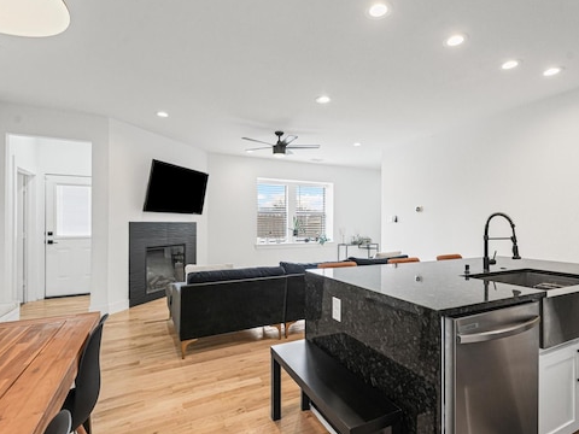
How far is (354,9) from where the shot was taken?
2.30 metres

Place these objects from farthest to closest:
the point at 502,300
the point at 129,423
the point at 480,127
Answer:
the point at 480,127, the point at 129,423, the point at 502,300

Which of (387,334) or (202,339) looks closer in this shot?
(387,334)

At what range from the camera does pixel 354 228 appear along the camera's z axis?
862cm

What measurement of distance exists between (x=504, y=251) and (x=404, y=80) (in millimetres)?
2601

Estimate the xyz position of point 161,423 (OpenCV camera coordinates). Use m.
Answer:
(-0.83, 1.35, 2.18)

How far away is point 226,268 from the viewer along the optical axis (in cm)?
392

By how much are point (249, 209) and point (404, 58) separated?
16.7 feet

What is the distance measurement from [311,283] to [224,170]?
549cm

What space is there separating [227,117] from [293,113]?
3.12 feet

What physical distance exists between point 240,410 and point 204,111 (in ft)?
12.0

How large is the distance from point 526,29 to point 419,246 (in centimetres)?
367

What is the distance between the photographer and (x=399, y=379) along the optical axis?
142 centimetres

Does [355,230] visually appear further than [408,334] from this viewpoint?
Yes

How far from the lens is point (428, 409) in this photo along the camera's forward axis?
1.26 metres

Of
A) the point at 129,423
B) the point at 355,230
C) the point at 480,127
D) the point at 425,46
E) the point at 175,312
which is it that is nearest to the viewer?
the point at 129,423

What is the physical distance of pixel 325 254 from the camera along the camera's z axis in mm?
8267

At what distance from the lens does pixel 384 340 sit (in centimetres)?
150

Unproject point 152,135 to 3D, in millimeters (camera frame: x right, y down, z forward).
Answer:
(-2229, -1332, 5751)

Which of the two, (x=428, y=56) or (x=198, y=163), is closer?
(x=428, y=56)

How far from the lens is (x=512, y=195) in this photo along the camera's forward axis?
404cm

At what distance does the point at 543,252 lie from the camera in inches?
144

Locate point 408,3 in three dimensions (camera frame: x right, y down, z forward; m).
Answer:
(0.80, -1.42, 2.20)
